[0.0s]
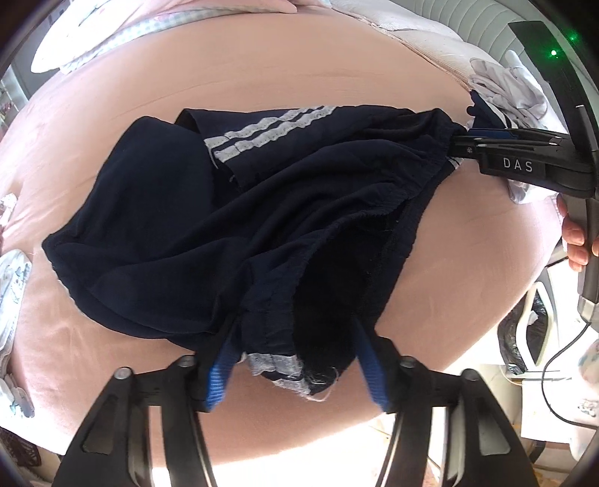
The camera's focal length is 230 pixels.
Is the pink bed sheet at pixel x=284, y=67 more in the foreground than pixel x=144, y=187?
nope
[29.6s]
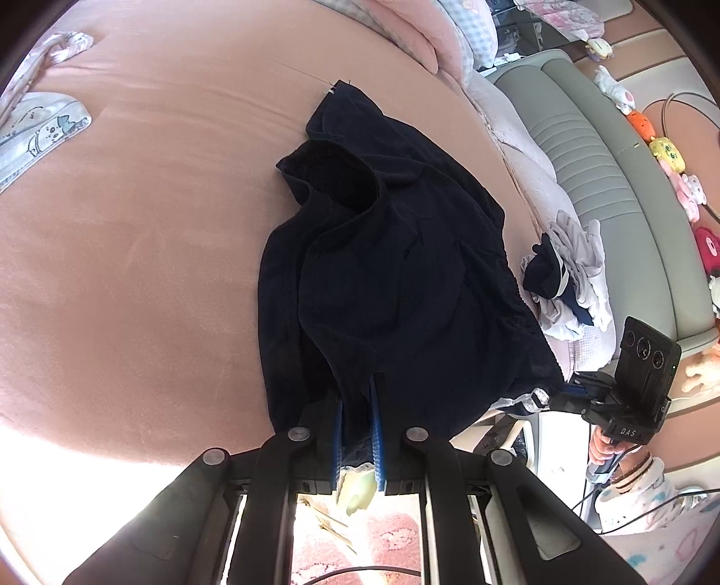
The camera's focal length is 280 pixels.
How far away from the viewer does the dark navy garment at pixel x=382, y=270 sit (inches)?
6.7 inches
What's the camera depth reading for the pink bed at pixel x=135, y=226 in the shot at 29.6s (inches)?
4.3 inches
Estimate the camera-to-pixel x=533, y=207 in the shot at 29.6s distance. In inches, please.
20.9 inches
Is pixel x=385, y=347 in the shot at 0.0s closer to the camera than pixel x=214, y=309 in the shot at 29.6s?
yep
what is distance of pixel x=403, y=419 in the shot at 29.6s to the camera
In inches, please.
3.5 inches
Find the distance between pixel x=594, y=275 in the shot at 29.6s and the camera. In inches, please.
10.8 inches
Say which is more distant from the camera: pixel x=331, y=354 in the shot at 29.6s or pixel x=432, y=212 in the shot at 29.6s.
pixel x=432, y=212 in the shot at 29.6s
